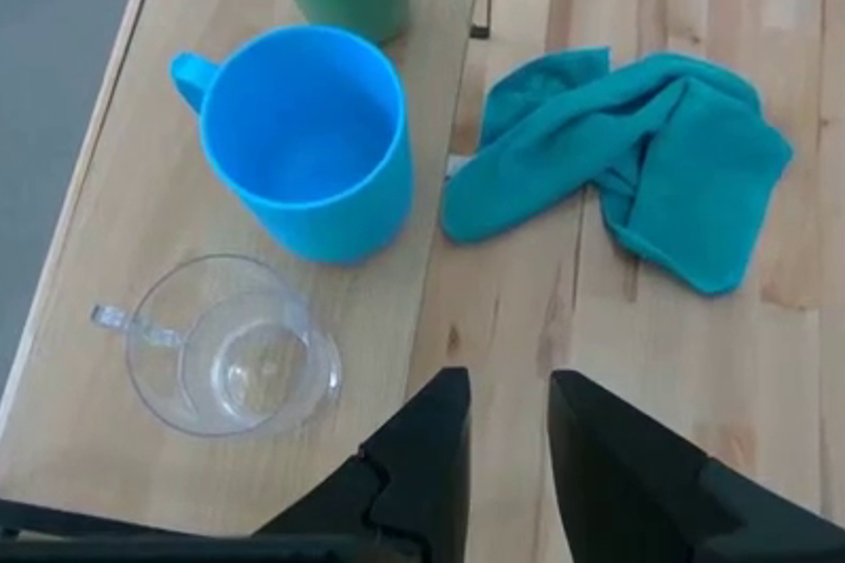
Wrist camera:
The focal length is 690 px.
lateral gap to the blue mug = 8.4cm left
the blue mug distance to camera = 34.9cm
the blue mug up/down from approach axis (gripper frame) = 0.5cm up
